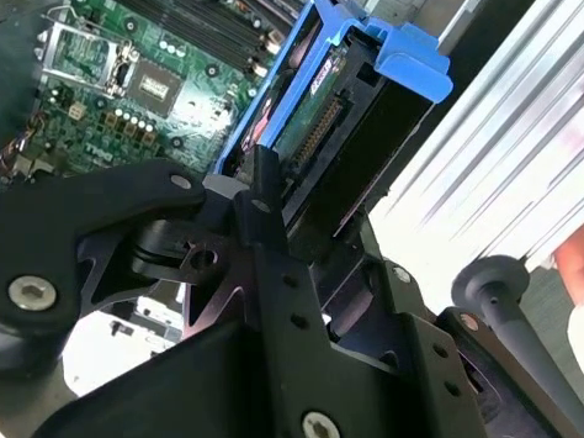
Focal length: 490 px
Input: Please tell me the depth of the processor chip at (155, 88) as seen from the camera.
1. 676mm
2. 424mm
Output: 2
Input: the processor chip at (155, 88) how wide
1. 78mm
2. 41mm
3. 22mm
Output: 2
